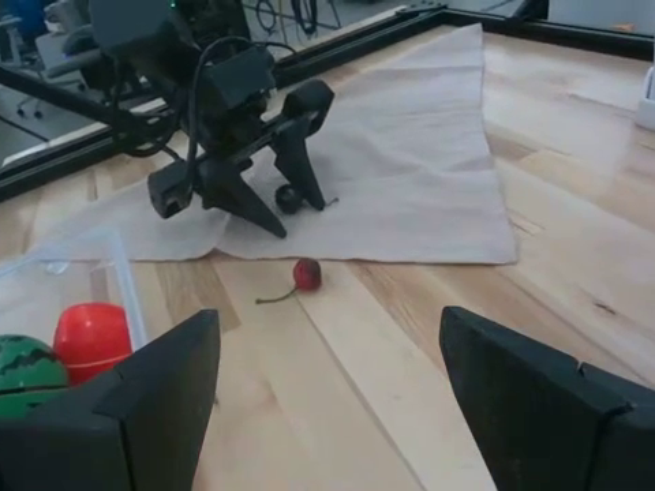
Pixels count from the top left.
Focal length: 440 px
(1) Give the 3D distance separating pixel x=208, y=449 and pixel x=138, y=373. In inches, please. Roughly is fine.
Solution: Straight line: 8 inches.
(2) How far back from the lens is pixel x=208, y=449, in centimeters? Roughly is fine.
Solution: Depth: 24 centimeters.
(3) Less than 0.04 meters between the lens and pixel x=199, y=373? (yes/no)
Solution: no
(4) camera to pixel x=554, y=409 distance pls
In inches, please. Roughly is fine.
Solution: It's roughly 3 inches from the lens.
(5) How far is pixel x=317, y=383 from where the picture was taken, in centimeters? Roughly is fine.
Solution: 26 centimeters.
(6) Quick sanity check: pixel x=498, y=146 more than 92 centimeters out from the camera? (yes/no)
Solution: no
